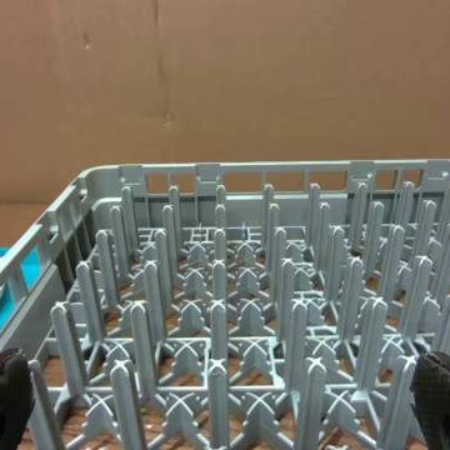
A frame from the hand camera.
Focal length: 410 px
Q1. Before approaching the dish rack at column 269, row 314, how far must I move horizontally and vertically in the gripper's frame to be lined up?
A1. 1.6 inches to the right, 6.4 inches down

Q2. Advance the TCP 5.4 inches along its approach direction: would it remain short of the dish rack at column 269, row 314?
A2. yep

